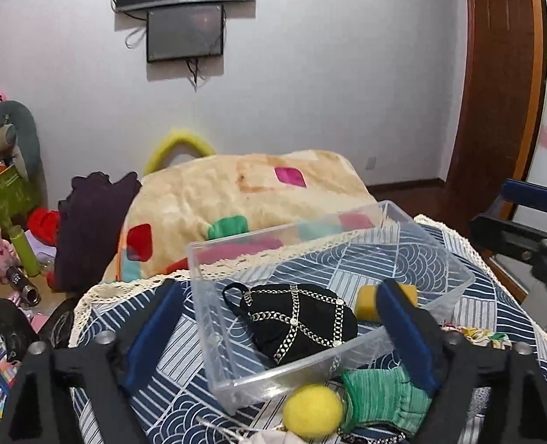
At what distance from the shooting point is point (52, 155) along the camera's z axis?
3.835 ft

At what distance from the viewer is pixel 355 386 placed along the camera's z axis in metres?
0.186

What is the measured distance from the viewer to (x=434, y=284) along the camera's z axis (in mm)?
267

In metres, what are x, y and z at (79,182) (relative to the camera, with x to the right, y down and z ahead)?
(-0.595, -0.112, 0.669)

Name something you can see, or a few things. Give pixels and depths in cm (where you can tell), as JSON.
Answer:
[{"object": "clear plastic bin", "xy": [435, 242]}, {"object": "green knit cloth", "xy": [382, 396], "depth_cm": 17.3}, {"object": "beige blanket", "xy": [236, 189], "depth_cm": 70.6}, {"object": "yellow felt ball", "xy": [313, 409], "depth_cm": 16.7}, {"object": "cloth-covered table", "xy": [174, 418], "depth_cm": 18.6}, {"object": "black chain-trimmed pouch", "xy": [302, 326]}]

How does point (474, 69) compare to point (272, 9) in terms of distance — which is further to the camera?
point (474, 69)

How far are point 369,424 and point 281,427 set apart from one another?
0.244 ft

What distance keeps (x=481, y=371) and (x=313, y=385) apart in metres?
0.162

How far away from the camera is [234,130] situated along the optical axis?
4.818 feet

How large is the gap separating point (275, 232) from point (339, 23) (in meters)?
1.574

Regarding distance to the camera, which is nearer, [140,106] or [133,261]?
[133,261]

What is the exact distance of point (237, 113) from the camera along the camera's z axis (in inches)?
55.97

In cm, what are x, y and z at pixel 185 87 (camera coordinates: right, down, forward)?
(-47.6, -70.6, 126.2)

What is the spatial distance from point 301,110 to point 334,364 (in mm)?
1538

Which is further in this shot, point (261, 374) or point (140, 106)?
point (140, 106)

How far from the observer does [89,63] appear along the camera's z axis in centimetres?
100.4

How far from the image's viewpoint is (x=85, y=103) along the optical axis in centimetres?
111.1

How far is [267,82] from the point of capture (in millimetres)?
1369
